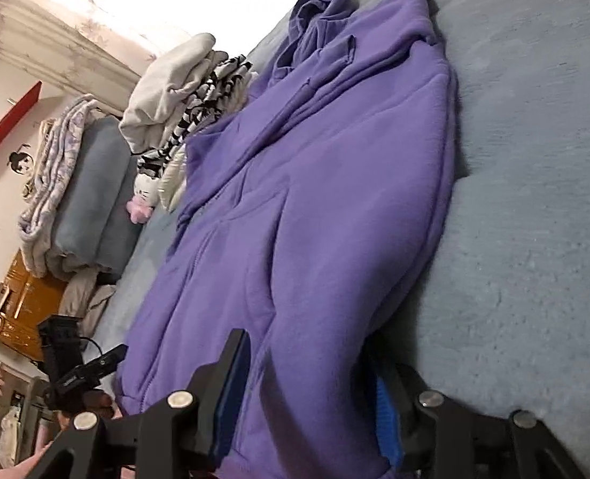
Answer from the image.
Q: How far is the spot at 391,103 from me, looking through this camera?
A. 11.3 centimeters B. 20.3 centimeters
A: B
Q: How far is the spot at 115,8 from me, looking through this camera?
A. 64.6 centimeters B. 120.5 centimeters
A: B
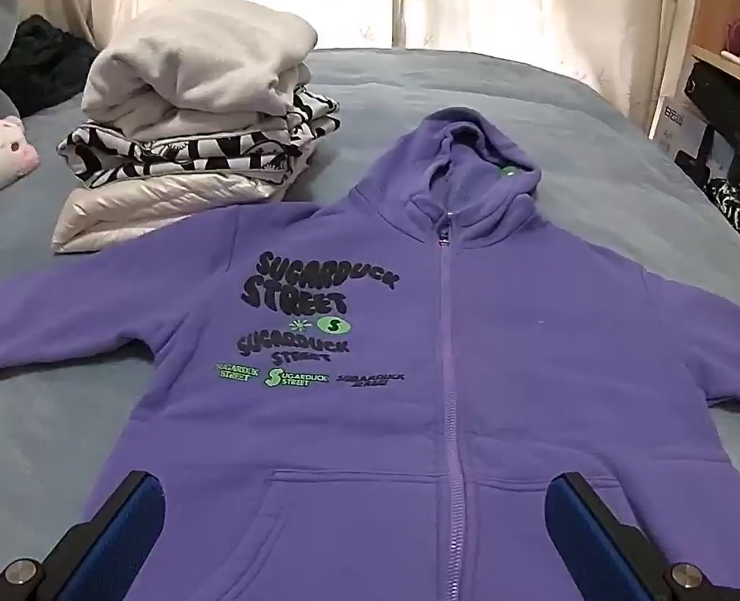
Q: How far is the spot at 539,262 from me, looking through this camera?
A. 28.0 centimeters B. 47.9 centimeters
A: B
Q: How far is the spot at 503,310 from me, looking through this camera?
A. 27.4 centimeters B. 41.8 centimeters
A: B
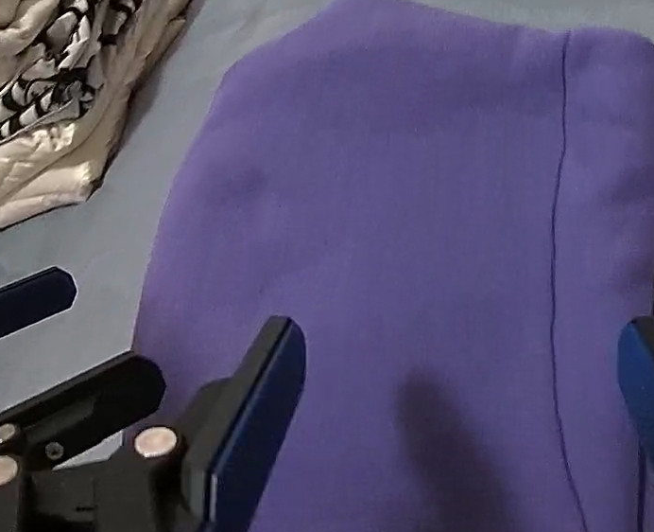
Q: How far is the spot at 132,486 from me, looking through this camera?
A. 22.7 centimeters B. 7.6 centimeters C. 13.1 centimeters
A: B
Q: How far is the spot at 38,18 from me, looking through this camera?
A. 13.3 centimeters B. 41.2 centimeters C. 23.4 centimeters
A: B
